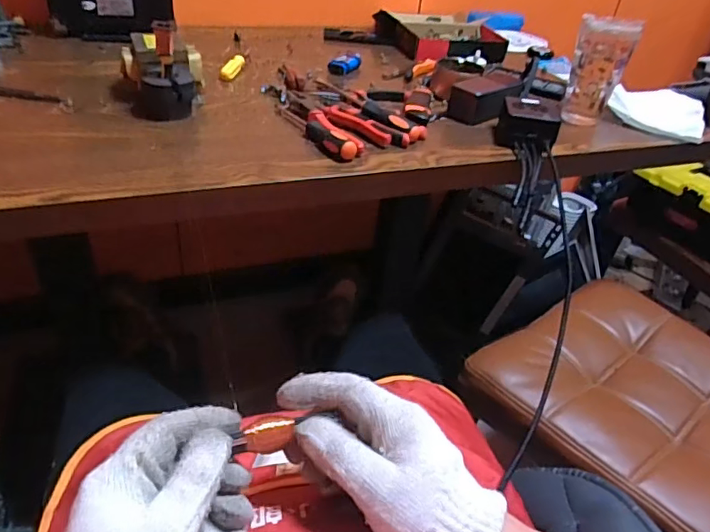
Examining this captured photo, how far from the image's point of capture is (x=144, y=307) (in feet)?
3.55

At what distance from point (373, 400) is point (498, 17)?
44.80 inches

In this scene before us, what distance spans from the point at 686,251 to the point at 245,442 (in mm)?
1141

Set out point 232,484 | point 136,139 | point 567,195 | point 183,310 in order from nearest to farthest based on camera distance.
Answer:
point 232,484 < point 136,139 < point 183,310 < point 567,195

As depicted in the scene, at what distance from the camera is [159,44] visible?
0.65m

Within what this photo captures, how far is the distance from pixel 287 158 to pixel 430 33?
1.894ft

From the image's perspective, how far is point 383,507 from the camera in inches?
11.84

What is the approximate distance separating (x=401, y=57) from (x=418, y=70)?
129mm

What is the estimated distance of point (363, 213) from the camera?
1.19 m

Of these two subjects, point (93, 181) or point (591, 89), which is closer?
point (93, 181)

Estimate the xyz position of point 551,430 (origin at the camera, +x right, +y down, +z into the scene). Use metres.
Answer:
(0.276, 0.232, 0.754)

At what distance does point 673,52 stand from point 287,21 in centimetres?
125.5

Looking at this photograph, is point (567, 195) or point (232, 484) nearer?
point (232, 484)

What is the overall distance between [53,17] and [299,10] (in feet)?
1.48

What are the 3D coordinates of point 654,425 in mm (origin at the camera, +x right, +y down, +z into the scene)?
(434, 232, 780)

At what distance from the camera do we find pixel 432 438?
1.084ft

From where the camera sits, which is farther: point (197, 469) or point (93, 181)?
point (93, 181)

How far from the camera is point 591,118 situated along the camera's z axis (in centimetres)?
82.3

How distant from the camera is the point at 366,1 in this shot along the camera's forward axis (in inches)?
45.01

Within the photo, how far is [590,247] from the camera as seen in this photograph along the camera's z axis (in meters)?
1.38

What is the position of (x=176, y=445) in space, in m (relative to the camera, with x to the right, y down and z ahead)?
(-0.108, 0.108, 0.321)

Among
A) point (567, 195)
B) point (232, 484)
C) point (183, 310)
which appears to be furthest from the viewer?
point (567, 195)

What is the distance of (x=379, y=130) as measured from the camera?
712mm
